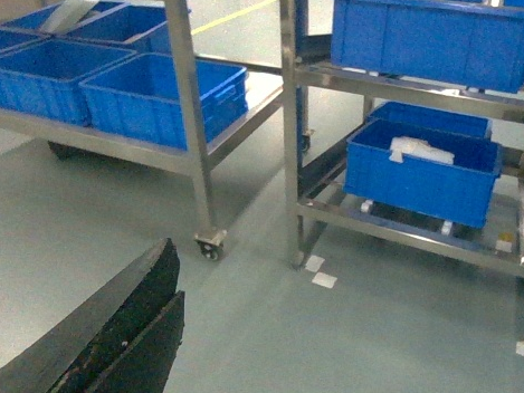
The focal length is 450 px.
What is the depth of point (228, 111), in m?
1.45
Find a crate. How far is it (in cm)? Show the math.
Position in the image: (455, 192)
Endpoints: (348, 149), (493, 186)
Size in pixels = √((493 - 348)² + (186 - 149)²) = 150 px
True size ≈ 41.1 cm
Depth = focal length · true size / size in pixels = 450 · 41.1 / 150 = 123.3 cm
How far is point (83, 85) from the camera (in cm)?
139.1
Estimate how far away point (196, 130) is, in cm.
124.2
